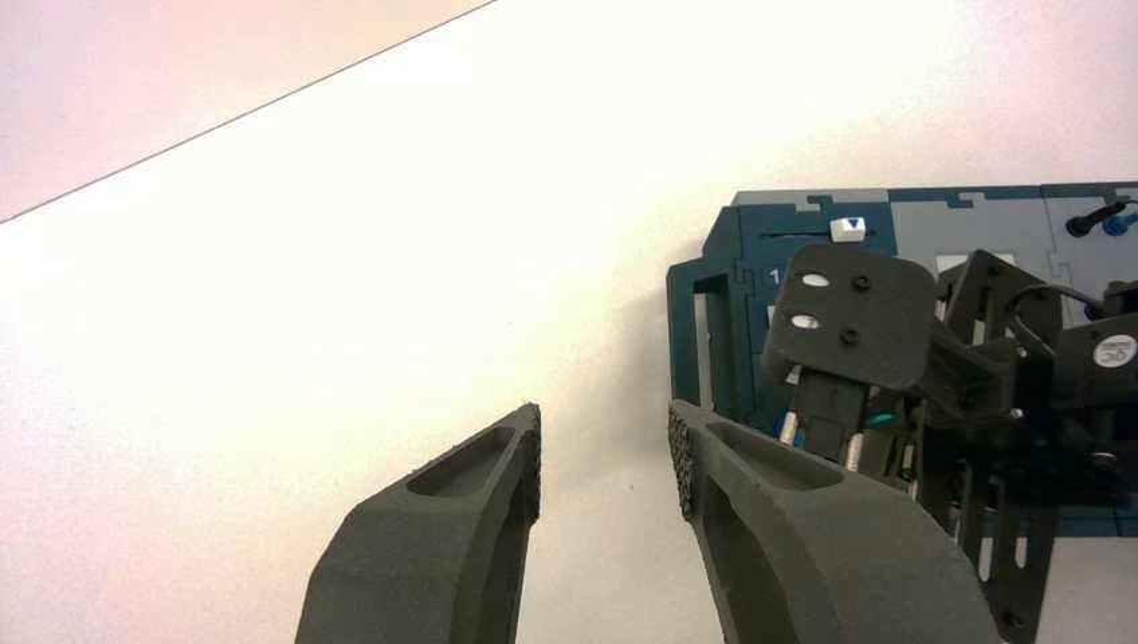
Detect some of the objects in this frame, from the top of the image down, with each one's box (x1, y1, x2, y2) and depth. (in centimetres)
black probe plug: [1066, 200, 1129, 237], 36.4 cm
blue probe plug: [1102, 213, 1138, 236], 36.4 cm

